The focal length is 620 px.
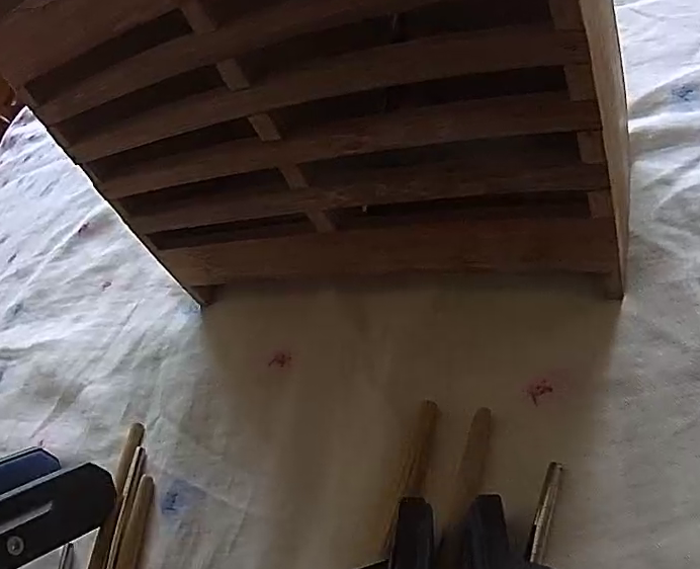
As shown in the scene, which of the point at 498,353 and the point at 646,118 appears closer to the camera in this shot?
the point at 498,353

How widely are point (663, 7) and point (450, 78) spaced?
17.7 cm

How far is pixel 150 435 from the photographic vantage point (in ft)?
0.591

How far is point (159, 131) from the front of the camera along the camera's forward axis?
15.0 centimetres

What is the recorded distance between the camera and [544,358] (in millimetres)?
141

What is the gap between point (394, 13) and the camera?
0.350 ft

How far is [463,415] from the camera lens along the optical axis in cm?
14.0

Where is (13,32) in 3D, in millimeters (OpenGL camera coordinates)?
(-88, 66, -134)

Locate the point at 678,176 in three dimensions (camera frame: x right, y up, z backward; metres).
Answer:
(0.093, 0.033, -0.160)

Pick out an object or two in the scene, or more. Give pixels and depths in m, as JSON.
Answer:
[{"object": "tall slatted wooden utensil rack", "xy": [351, 107], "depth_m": 0.130}, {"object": "light wooden chopstick", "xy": [475, 446], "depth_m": 0.132}]

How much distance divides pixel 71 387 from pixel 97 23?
138 millimetres

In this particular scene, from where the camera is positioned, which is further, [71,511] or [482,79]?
[71,511]

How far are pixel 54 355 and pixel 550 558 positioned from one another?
0.204 m

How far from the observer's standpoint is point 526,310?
0.152m

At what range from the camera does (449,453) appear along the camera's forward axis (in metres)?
0.135

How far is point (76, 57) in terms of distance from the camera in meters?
0.137

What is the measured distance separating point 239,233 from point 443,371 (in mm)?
72

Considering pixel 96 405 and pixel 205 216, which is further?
pixel 96 405
